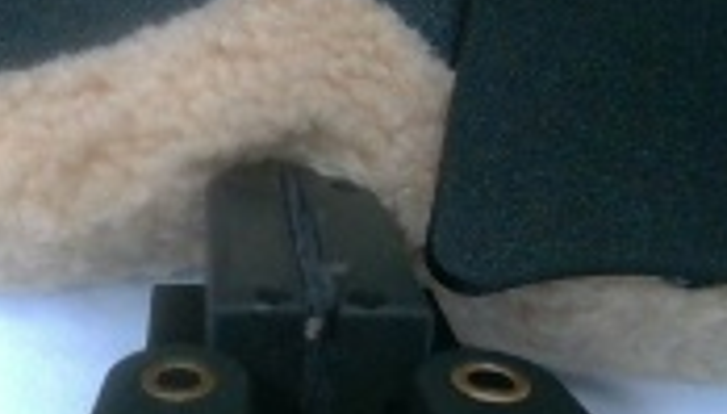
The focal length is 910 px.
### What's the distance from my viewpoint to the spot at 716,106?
Approximately 9.6cm

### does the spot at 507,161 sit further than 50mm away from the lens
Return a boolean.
True

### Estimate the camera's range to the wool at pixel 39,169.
Approximately 9.1cm

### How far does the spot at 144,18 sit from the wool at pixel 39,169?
Approximately 2.0cm

